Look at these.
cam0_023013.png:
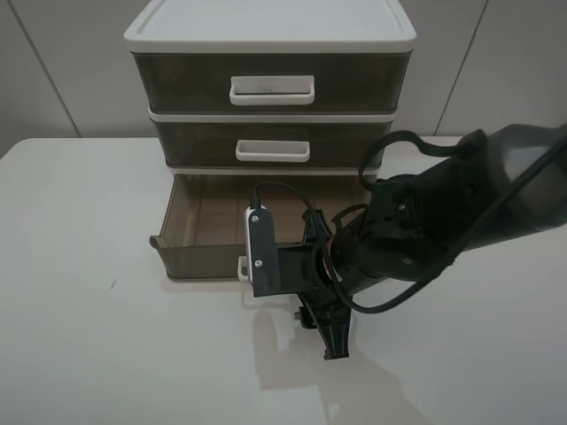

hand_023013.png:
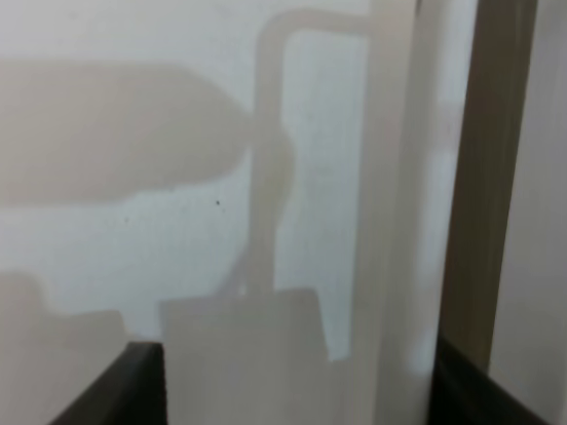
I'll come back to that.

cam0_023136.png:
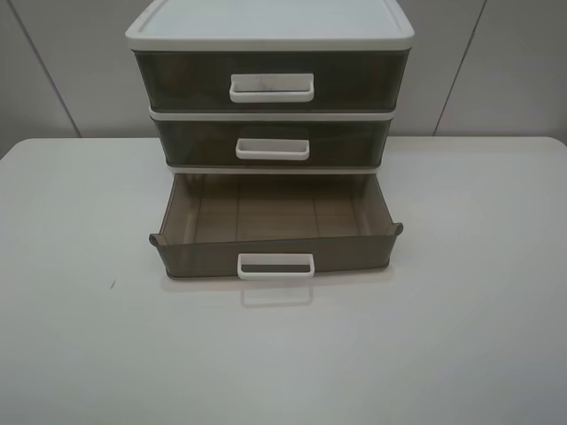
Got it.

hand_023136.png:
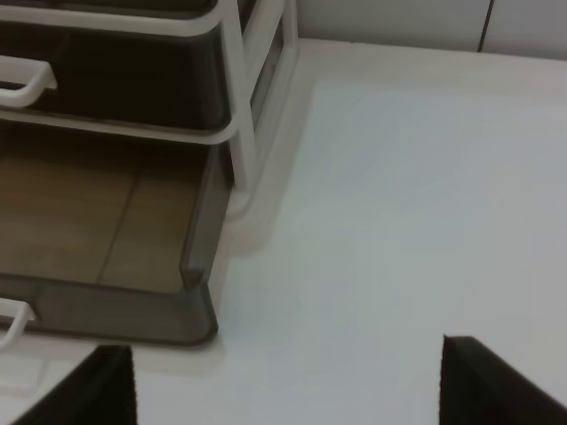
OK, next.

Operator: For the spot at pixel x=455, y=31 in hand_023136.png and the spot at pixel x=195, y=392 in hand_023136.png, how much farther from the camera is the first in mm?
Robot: Looks like 175 mm.
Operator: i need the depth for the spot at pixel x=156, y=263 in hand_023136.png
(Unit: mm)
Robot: Approximately 457 mm.
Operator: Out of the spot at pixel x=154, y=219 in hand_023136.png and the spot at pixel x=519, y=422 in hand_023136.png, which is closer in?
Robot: The spot at pixel x=519, y=422 in hand_023136.png, it seems.
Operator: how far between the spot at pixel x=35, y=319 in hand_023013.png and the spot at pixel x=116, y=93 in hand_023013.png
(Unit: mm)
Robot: They're about 52 mm apart.
